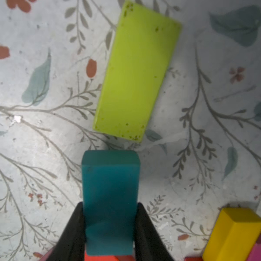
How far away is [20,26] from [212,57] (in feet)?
0.363

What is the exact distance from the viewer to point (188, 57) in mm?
94

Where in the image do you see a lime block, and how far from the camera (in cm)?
(135,72), 7.5 cm

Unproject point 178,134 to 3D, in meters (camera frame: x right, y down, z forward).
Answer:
(0.033, 0.003, 0.109)

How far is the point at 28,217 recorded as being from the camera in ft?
0.344

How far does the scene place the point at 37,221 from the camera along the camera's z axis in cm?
10.8

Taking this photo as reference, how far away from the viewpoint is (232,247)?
0.455ft

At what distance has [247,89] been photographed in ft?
0.359

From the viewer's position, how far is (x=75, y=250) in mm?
66

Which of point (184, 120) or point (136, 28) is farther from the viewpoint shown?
point (184, 120)

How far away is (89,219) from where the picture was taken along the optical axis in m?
0.077

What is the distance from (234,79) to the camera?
0.105m

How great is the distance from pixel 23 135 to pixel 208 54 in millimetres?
124

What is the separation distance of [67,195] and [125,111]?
0.076m

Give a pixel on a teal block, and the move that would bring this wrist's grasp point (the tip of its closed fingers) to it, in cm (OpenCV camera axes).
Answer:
(110,199), offset (0.1, -1.6, -2.0)

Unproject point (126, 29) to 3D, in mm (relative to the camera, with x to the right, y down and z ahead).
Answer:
(-2, -44, 68)

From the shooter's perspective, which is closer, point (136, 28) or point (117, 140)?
point (136, 28)

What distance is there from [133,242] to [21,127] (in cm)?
9.4

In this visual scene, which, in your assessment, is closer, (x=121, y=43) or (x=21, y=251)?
(x=121, y=43)
